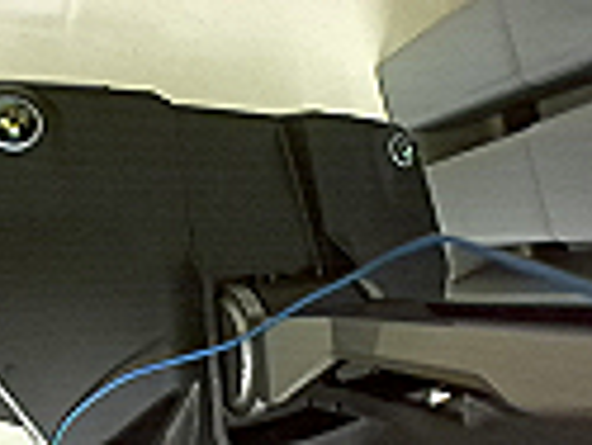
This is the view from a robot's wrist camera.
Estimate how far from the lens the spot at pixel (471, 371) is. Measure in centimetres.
The estimated depth of the spot at pixel (471, 371) from the camera is 24.1 centimetres.
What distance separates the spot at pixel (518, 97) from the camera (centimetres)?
Relative to the camera, the spot at pixel (518, 97) sits at a depth of 91.7 centimetres.
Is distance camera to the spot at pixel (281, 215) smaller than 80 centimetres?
yes
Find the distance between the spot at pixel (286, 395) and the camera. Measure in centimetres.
Along the camera's viewing axis, the spot at pixel (286, 395) is 36.8 centimetres out.
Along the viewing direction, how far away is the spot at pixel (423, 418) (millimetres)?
The spot at pixel (423, 418) sits 283 millimetres from the camera.
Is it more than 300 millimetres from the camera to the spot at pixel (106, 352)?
yes
